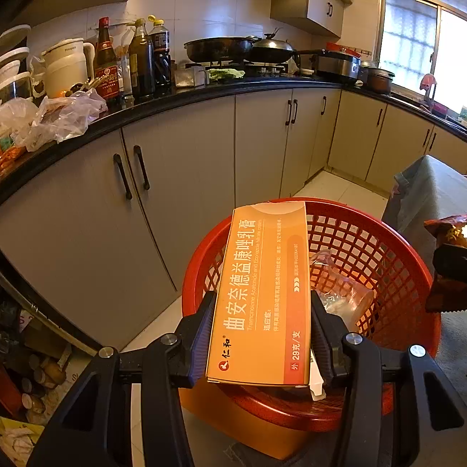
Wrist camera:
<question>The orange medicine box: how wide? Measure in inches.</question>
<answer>From the image, the width of the orange medicine box is estimated at 1.8 inches.</answer>
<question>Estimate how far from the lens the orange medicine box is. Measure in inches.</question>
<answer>In camera coordinates, the orange medicine box has a depth of 3.9 inches.</answer>
